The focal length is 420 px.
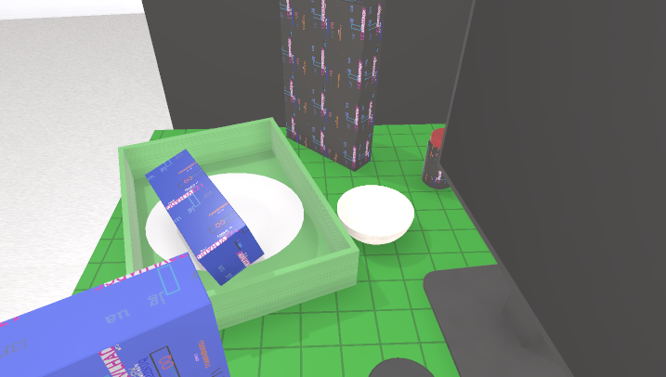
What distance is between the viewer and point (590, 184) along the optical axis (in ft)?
1.300

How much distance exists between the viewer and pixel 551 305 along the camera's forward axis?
46.6cm

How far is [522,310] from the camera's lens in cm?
53.9

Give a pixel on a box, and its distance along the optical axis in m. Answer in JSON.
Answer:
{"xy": [331, 70], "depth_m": 0.761}

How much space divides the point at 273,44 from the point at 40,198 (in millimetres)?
1322

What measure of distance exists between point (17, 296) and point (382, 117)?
1.283m

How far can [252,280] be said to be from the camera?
0.534 m

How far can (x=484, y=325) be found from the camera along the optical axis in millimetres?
570

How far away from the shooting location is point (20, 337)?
9.24 inches

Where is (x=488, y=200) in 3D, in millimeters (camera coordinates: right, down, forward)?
(209, 16, 580)

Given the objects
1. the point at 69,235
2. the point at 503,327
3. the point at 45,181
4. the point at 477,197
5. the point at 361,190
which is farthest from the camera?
the point at 45,181

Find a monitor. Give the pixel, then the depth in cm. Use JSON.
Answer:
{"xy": [581, 195], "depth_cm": 40.9}

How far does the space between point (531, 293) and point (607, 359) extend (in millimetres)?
112

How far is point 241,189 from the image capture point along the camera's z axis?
0.745 m

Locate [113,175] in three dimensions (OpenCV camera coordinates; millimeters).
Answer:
(-972, -60, 1826)

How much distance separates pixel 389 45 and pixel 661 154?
2.605ft

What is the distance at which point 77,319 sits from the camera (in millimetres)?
245

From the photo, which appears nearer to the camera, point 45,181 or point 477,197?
point 477,197

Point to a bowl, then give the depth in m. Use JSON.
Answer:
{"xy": [375, 214], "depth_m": 0.743}
